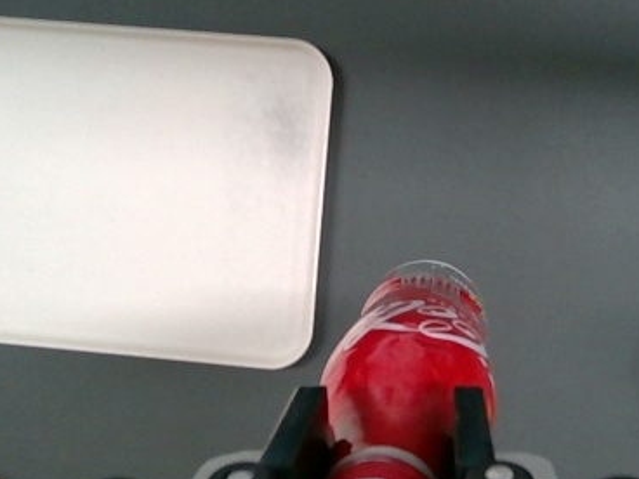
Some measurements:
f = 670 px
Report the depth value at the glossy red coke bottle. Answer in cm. roughly 17.0 cm
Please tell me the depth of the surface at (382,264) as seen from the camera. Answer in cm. roughly 55.3 cm
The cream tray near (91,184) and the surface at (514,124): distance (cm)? roughly 35.6 cm
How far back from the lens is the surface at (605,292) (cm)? roughly 52.4 cm
